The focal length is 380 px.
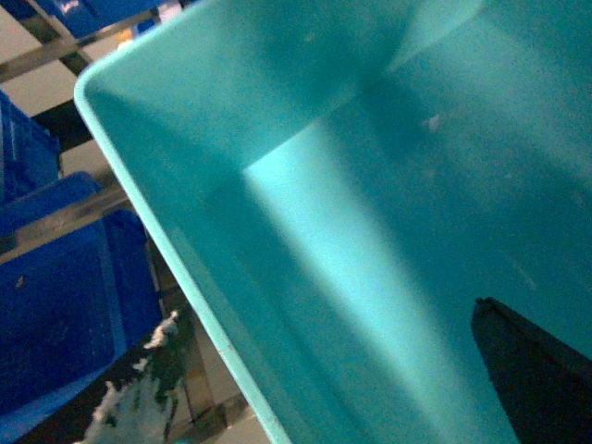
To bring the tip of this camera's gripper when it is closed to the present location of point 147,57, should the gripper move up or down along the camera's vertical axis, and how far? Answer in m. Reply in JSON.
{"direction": "up", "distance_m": 0.090}

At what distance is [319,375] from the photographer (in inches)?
7.41

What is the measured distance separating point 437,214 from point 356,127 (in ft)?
0.25

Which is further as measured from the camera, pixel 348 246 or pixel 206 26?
pixel 348 246

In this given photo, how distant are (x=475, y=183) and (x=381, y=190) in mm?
55

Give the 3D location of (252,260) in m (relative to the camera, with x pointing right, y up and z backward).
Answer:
(-0.029, -0.018, -0.217)

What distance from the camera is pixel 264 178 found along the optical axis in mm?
223

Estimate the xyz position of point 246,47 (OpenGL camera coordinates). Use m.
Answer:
(-0.026, 0.085, -0.175)

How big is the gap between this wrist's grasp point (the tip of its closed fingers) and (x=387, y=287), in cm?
11.0

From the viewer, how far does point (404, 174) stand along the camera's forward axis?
0.23 metres

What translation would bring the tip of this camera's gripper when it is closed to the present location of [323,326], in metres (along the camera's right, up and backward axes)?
(0.003, -0.030, -0.105)

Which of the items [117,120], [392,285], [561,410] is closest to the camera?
[561,410]

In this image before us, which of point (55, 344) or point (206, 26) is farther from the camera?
point (55, 344)

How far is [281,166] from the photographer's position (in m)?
0.23

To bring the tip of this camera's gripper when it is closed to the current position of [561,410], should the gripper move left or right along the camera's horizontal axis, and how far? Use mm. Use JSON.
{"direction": "right", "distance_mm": 43}

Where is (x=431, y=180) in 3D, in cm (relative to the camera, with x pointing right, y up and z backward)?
(7.8, 2.9, -22.8)

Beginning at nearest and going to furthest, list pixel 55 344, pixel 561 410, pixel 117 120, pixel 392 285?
pixel 561 410 → pixel 117 120 → pixel 392 285 → pixel 55 344

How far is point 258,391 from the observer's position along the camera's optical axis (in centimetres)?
10.6

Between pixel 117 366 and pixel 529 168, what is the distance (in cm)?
23.1

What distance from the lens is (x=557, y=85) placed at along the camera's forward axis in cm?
22.9

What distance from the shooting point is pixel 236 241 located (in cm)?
22.1

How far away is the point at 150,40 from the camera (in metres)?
0.14

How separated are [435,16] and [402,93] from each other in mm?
47

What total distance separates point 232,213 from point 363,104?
0.11 m

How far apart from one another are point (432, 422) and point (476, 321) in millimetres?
95

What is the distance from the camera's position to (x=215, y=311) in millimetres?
114

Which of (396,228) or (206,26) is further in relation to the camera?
(396,228)
